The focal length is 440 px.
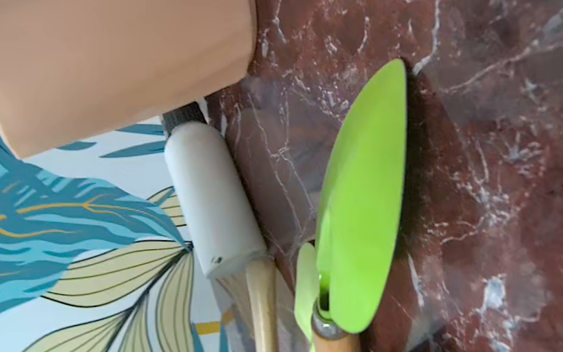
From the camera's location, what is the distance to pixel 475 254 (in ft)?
0.452

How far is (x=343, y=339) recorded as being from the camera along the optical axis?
21.0 centimetres

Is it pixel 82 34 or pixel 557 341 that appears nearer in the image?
pixel 557 341

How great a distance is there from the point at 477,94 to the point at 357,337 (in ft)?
0.466

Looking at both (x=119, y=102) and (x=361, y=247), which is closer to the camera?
(x=361, y=247)

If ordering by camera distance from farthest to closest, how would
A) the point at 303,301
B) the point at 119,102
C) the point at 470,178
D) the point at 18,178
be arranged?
the point at 18,178 → the point at 303,301 → the point at 119,102 → the point at 470,178

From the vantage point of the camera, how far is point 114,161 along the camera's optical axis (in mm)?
784

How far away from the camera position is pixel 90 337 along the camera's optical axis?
0.727 metres

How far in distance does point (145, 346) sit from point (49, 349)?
11.5cm

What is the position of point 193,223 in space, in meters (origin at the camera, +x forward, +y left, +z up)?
(0.367, 0.061, -0.032)

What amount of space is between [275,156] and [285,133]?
29 millimetres

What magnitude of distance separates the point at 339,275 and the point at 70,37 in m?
0.148

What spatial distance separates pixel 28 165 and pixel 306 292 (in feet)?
1.952

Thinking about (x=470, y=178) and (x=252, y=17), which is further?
(x=252, y=17)

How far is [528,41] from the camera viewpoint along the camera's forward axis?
0.096m

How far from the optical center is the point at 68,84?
22.2 centimetres

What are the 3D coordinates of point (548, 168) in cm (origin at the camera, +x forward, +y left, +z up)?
(10.1, -6.8, 0.1)

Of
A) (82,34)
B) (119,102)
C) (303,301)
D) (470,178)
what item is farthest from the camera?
(303,301)

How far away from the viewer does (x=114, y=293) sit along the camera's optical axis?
745 millimetres

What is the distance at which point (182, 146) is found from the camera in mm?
379

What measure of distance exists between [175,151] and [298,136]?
0.524ft

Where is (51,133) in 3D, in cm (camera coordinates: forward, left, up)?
(24.0, 10.3, 2.0)

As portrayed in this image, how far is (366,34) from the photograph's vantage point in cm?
16.1
